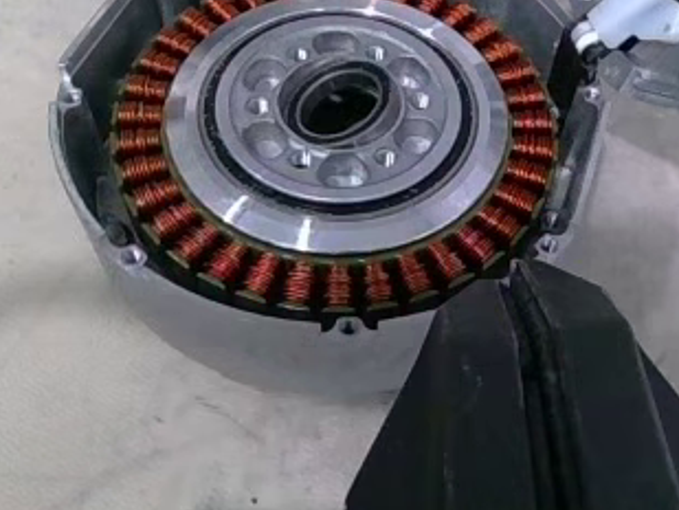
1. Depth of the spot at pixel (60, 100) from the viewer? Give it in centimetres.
13.4 centimeters
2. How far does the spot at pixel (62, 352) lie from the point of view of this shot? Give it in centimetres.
14.0 centimeters
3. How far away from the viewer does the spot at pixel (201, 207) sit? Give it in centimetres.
12.8 centimeters
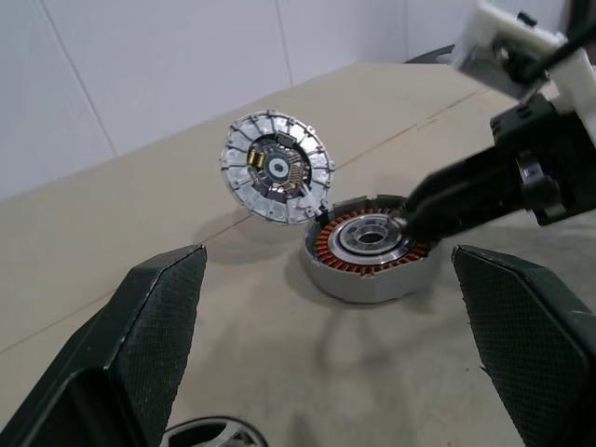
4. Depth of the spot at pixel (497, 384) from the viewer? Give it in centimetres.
8.1 centimeters
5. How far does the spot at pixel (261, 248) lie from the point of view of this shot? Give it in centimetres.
29.6 centimeters
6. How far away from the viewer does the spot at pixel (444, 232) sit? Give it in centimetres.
21.8 centimeters
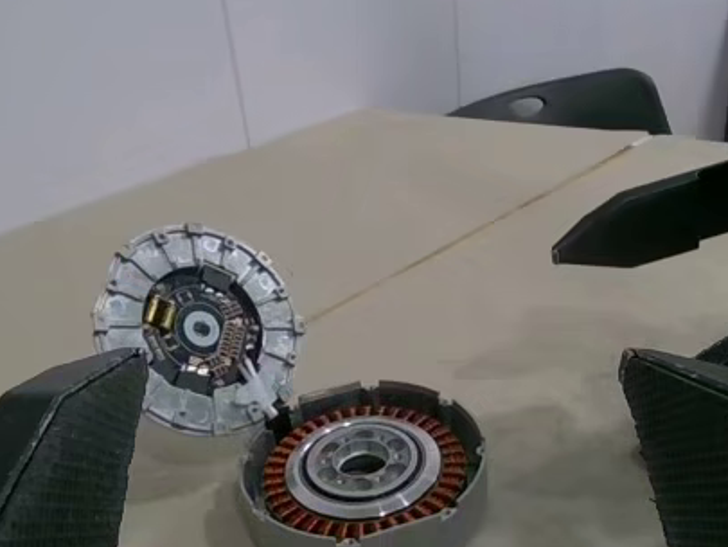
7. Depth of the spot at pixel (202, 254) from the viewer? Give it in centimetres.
22.9 centimeters
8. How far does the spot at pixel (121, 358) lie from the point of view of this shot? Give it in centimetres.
9.2 centimeters
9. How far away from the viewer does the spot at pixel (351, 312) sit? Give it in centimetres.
38.7 centimeters
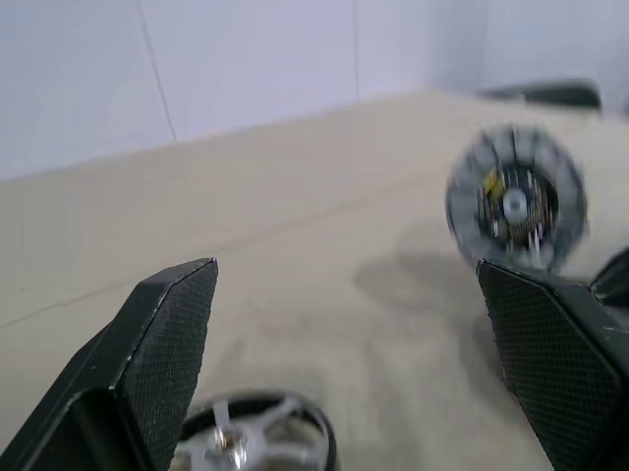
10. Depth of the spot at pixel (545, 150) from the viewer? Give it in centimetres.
20.5 centimeters
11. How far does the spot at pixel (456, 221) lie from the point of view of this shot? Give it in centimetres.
22.1 centimeters
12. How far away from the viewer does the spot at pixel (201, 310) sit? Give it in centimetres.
9.2 centimeters
